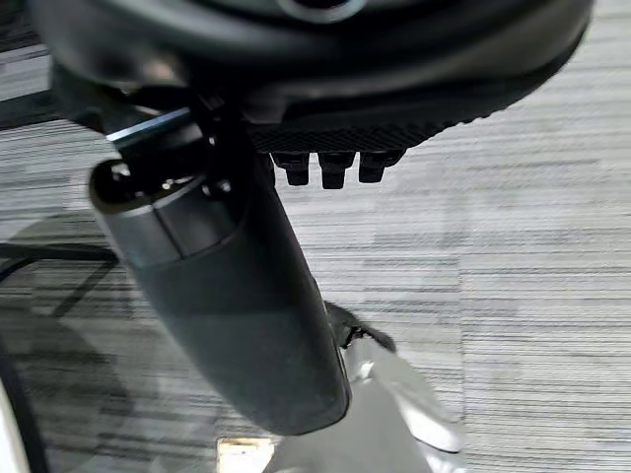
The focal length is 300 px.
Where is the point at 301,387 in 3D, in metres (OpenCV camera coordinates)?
(-0.004, 0.039, 0.081)

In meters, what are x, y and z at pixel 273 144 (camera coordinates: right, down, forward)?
(-0.010, -0.025, 0.074)

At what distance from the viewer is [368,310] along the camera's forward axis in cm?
59.7

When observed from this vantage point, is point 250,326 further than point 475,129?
No

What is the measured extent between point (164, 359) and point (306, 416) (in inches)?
27.14

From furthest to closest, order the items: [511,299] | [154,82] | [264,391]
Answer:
[511,299] > [264,391] > [154,82]

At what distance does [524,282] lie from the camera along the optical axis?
552mm

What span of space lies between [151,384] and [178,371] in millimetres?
74

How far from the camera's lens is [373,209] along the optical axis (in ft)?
2.010

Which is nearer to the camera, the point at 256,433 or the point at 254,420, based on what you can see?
the point at 254,420

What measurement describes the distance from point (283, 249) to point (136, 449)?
0.832 metres

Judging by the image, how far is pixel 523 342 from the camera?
546 mm

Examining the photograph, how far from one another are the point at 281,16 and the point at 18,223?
42.72 inches

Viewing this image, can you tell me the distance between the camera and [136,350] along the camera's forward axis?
67.6 centimetres

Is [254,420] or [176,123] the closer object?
[176,123]

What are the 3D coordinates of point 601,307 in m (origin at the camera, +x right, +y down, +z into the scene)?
(0.513, 0.111, 0.526)

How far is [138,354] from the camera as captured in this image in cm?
67.4

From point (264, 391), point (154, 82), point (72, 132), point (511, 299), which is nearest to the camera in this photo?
point (154, 82)

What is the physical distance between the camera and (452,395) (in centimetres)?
56.0

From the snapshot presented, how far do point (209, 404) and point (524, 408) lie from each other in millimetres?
612

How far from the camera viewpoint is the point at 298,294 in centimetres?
6.8

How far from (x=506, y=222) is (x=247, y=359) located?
627 millimetres

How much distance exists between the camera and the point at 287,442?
8.81 inches
